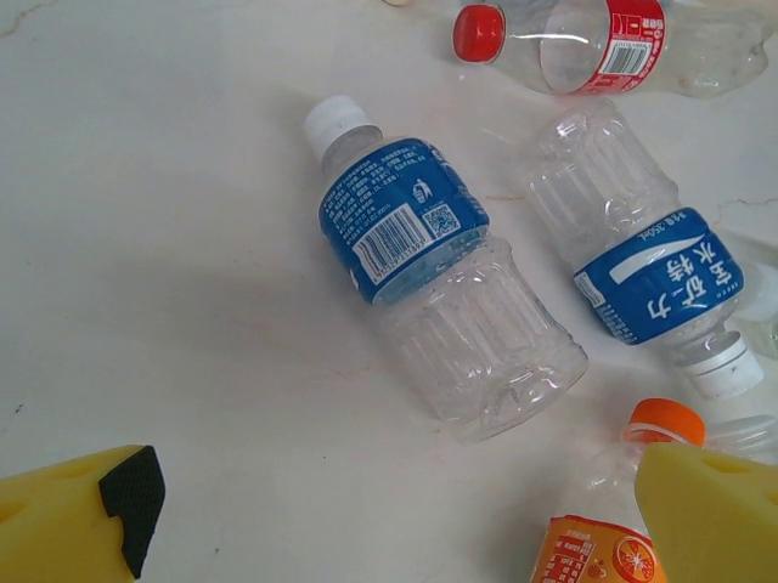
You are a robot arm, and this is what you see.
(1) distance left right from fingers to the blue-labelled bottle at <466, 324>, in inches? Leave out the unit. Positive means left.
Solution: -1.0
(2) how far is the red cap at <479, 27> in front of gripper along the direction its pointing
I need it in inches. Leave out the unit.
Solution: 9.3
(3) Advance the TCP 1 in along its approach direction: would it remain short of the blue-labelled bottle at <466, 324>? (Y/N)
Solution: Y
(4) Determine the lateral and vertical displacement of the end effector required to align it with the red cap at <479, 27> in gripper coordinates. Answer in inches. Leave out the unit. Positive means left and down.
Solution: (-1.9, -3.5)
